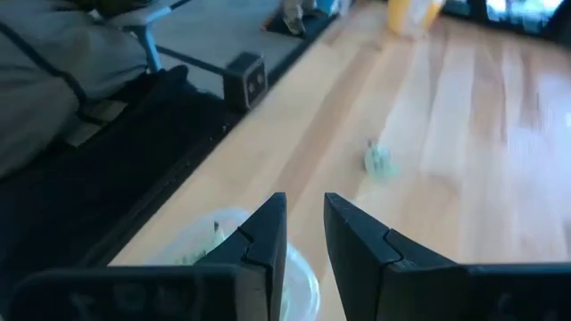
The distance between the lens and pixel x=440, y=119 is 35 centimetres.
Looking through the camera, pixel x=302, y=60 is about 41 centimetres away.
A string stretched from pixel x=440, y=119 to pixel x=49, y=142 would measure 56 centimetres.
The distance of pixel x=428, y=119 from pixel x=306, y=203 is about 20 centimetres.
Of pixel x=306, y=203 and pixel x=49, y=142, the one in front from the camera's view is pixel x=306, y=203.
